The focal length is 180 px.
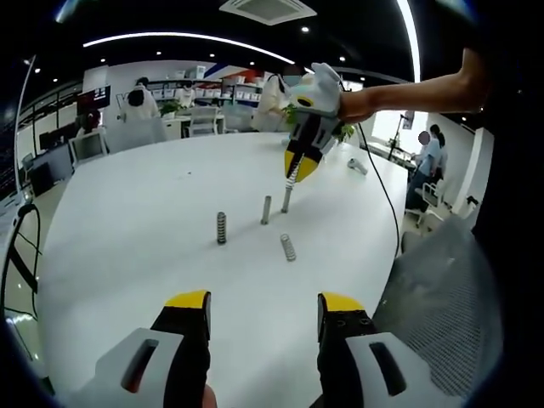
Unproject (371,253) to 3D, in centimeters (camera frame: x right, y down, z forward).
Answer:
(21.6, 8.7, 32.0)

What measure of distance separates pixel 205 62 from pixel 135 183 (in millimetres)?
6039

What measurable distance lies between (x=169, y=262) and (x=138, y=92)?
2552 millimetres

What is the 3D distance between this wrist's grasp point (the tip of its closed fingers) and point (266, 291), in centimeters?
12.7

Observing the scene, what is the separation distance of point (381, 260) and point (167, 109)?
3868 millimetres

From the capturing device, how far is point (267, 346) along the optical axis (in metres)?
0.16

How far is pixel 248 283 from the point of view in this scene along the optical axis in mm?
239

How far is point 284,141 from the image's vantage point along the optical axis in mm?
1065

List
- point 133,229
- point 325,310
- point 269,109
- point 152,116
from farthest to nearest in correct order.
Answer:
point 152,116
point 269,109
point 133,229
point 325,310

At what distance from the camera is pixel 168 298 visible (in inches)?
7.57

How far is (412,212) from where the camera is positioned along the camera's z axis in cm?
238.4

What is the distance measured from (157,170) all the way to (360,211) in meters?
0.67

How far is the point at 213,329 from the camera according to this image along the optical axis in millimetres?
172

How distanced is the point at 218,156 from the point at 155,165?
26.7 centimetres

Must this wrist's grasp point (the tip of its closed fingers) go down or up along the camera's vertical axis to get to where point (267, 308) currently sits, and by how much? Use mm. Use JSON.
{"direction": "down", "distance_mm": 67}

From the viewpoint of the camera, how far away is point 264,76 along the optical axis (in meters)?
5.10

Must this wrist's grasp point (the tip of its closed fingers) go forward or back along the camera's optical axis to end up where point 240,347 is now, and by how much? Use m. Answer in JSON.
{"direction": "forward", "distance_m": 0.044}

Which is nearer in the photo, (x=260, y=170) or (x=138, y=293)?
(x=138, y=293)

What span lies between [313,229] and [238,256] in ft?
0.56

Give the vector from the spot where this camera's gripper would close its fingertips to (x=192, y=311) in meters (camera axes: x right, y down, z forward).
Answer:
(-0.042, -0.006, -0.038)

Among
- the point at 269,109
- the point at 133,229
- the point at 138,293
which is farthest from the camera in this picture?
the point at 269,109

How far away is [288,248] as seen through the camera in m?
0.31

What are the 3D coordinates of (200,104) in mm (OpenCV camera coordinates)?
(-2041, -3269, 4493)

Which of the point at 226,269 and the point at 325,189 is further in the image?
the point at 325,189

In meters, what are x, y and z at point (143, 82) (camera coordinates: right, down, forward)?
(-1.718, -1.783, 1.547)

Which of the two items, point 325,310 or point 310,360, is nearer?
point 325,310

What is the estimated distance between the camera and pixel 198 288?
217mm
